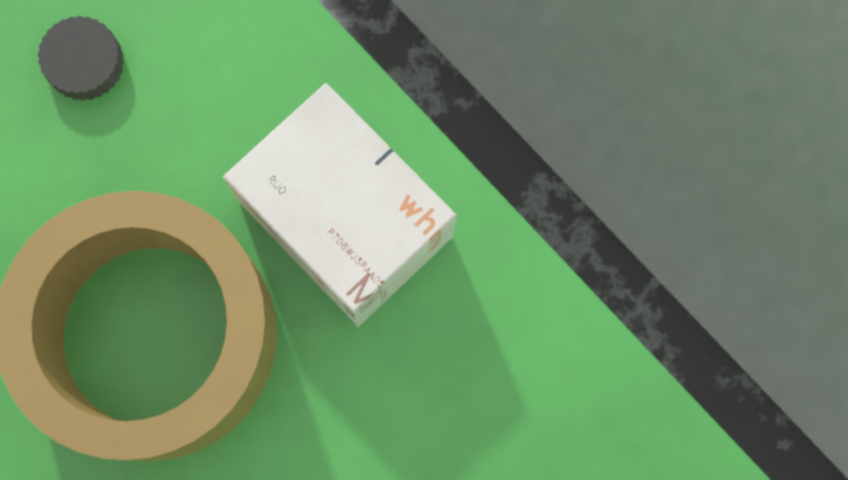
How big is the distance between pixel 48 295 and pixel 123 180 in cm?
6.8

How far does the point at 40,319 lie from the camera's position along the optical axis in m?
0.519

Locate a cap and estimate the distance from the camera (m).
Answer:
(80, 58), 0.564 m

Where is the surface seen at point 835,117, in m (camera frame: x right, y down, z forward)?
(0.272, -0.081, 0.863)

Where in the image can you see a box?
[342, 204]

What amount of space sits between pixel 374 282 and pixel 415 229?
26 mm

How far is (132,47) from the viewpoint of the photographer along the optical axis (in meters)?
0.578

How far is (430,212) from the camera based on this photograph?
51.4 cm

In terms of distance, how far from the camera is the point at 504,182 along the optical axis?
5.054ft

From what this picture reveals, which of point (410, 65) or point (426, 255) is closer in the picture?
point (426, 255)

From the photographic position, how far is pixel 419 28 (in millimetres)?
1569

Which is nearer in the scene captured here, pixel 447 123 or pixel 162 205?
pixel 162 205

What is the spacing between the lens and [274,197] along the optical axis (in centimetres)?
51.5

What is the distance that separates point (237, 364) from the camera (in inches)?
19.90

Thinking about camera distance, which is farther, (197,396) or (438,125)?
(438,125)

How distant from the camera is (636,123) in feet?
3.898

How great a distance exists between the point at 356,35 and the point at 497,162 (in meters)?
0.230

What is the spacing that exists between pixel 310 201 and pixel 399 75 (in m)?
1.064

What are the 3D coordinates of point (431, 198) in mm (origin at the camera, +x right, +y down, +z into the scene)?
(3, -16, 515)
